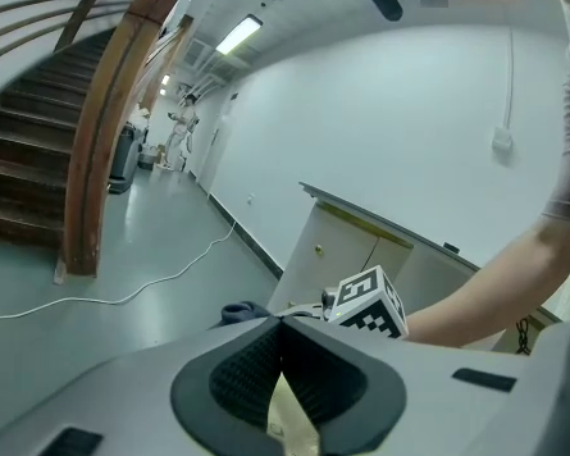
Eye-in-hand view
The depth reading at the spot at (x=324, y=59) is 150 centimetres.
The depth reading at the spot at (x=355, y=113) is 119 centimetres.
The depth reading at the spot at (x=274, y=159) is 179 centimetres.
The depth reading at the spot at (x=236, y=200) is 222 centimetres.
